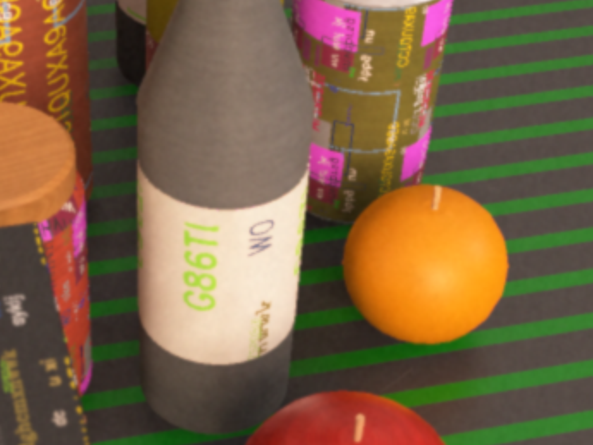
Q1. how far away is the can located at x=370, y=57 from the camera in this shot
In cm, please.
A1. 57.9

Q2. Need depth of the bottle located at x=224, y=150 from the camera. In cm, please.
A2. 45.3

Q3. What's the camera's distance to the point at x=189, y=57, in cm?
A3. 44.5

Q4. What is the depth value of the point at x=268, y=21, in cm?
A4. 44.4

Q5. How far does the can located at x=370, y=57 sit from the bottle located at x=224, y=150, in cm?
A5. 14.3

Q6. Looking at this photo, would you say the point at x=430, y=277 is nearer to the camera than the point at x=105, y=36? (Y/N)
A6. Y

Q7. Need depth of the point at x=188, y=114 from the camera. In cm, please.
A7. 45.1

